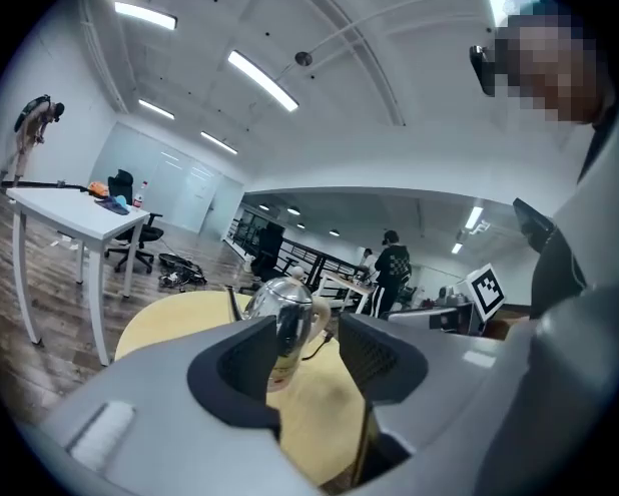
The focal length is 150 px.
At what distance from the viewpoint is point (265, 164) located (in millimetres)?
4485

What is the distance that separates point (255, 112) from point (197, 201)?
3094mm

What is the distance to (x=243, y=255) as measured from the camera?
12.144ft

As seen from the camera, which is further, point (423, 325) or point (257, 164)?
point (257, 164)

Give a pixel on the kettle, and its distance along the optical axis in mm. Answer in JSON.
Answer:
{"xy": [283, 316], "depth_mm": 220}

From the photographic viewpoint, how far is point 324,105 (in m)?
2.066

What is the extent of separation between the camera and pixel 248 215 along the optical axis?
5.267 m

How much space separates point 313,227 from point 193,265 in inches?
167.55

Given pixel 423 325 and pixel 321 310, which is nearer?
pixel 423 325

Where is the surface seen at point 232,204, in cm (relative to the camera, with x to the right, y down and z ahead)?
(-266.8, -149.6, 482.6)

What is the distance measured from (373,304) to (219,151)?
5711 mm

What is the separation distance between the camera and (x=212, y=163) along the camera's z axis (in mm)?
3933

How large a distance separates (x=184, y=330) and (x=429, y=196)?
2198 millimetres

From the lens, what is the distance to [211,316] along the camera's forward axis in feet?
1.089

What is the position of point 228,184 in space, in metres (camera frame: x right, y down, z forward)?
(-2.720, -2.124, 4.522)

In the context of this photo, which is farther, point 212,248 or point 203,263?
point 212,248

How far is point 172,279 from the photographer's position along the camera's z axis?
1.235m

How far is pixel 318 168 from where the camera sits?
8.929ft
